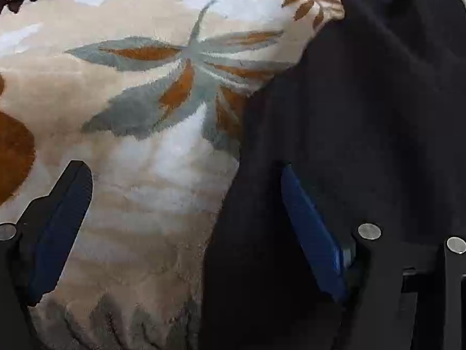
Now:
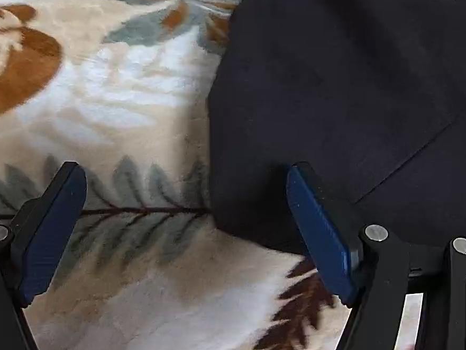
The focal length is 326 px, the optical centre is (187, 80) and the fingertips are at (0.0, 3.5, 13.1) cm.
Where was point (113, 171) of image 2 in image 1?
[91, 310]
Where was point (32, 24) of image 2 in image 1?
out of view
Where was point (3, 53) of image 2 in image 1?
out of view
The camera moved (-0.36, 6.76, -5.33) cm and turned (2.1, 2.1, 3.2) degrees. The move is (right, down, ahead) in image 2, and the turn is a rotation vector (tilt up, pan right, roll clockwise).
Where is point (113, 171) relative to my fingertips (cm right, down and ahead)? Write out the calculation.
Same point in image 1: (91, 310)
Lens distortion: too large to triangulate
Depth ≈ 16.9 cm
Right of the camera ≈ -4.0 cm
Down from the camera ≈ 4.9 cm
Offset = (right, down, depth) − fingertips = (-4.0, 4.9, 16.9) − (0.0, 3.5, 13.1) = (-4.0, 1.4, 3.8) cm
Between the fingers? no
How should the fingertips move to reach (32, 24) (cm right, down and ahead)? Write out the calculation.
Same point in image 1: out of view, so can't triangulate
Depth ≈ 22.1 cm
Right of the camera ≈ -11.6 cm
Down from the camera ≈ -4.2 cm
Offset = (right, down, depth) − fingertips = (-11.6, -4.2, 22.1) − (0.0, 3.5, 13.1) = (-11.6, -7.7, 9.0) cm
Between the fingers? no
